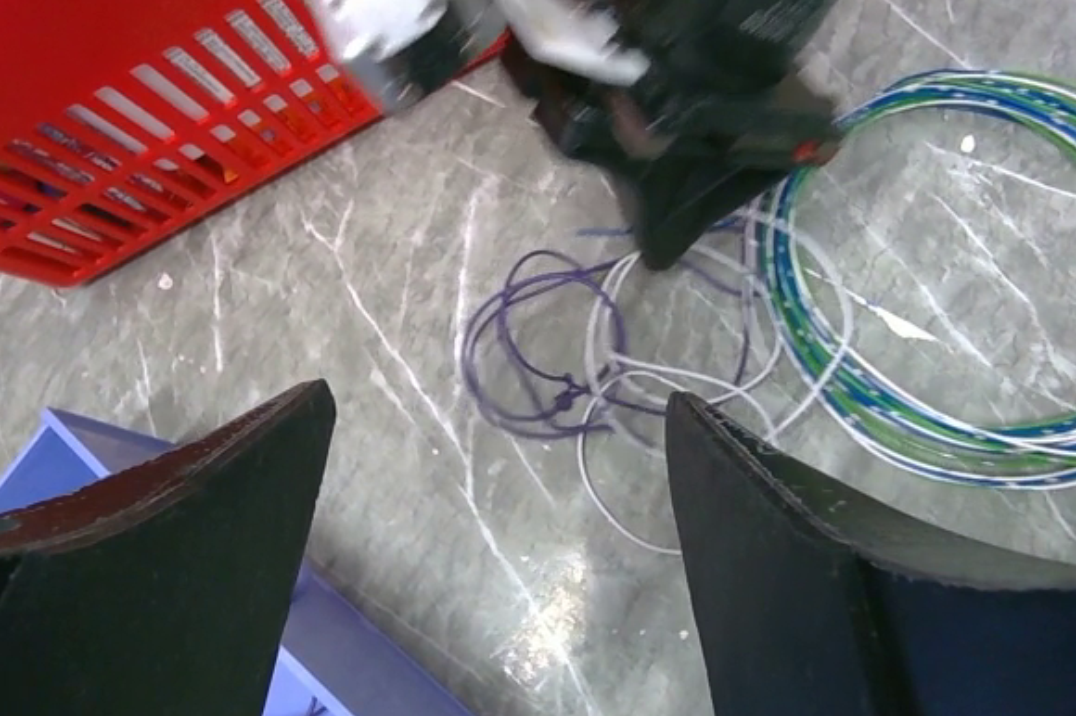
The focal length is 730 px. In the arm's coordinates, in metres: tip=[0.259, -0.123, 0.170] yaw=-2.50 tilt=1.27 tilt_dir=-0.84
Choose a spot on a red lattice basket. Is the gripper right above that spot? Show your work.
Red lattice basket: at (132, 73)
Spot straight below the gripper: (618, 506)
Error right in the image ≈ -0.176 m
Error up in the image ≈ 0.161 m
Image right, in the arm's axes = (cos(yaw), sin(yaw)) = (cos(-2.50), sin(-2.50)) = (-0.801, -0.598)
Image up, in the arm's axes = (-sin(yaw), cos(yaw)) = (0.598, -0.801)
Move = error right × image right + error up × image up = -0.176 × (-0.801, -0.598) + 0.161 × (0.598, -0.801) = (0.237, -0.024) m
Target = tip + move = (0.259, -0.123) + (0.237, -0.024) = (0.496, -0.147) m
Length of the move = √(0.237² + (-0.024)²) = 0.238 m
Lined up (within 0.02 m)? 0.238 ≥ 0.02, so no
